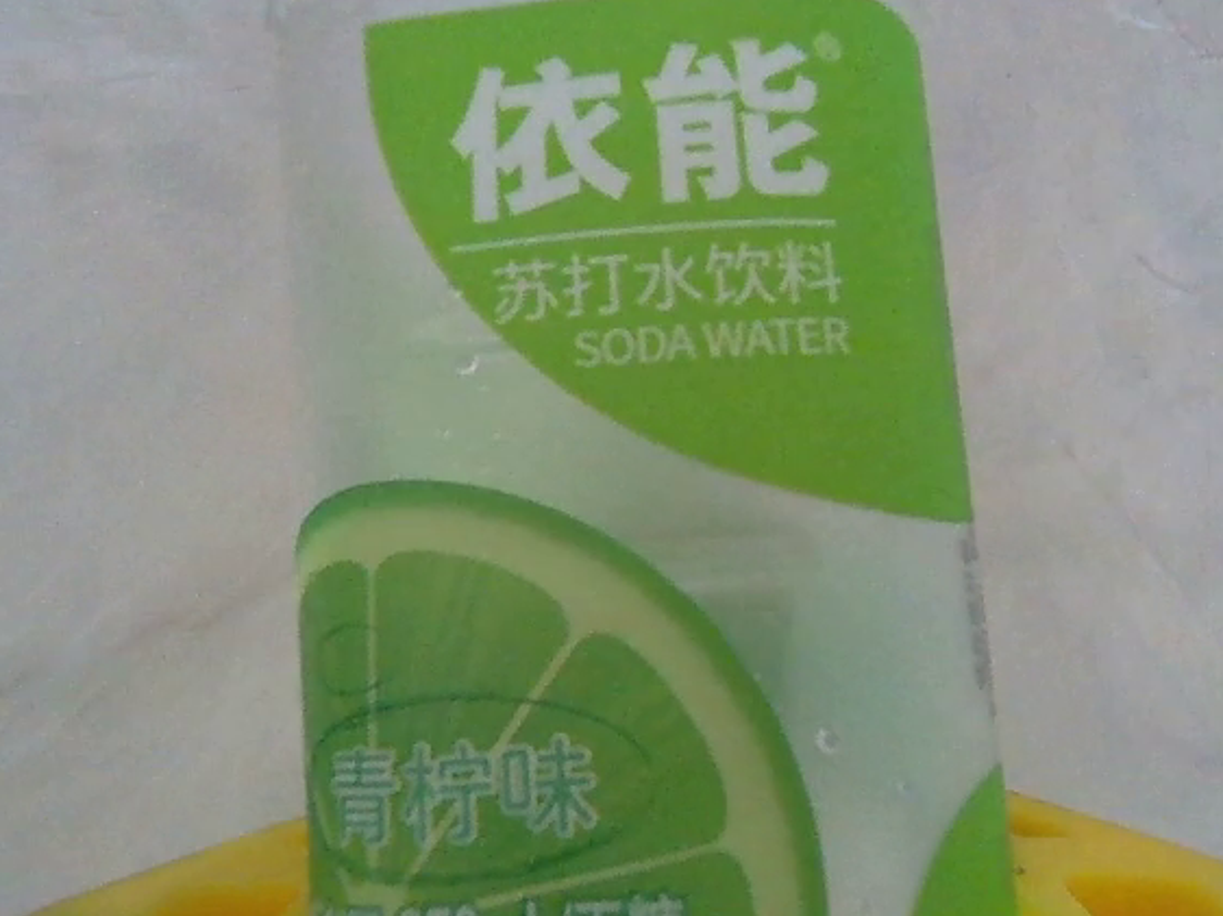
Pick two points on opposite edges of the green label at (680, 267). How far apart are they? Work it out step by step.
True span ≈ 3.6 cm
Opposite edges: (463, 292), (936, 239)
Span in pixels = √((936 - 463)² + (292 - 239)²) = 476 px
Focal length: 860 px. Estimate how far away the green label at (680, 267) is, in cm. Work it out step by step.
Depth = focal length × true span / span in pixels = 860 × 3.6 / 476 = 6.5 cm
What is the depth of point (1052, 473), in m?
0.129
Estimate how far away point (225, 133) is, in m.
0.154
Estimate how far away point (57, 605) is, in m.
0.143
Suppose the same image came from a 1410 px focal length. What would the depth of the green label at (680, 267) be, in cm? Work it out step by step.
Depth = focal length × true span / span in pixels = 1410 × 3.6 / 476 = 10.7 cm
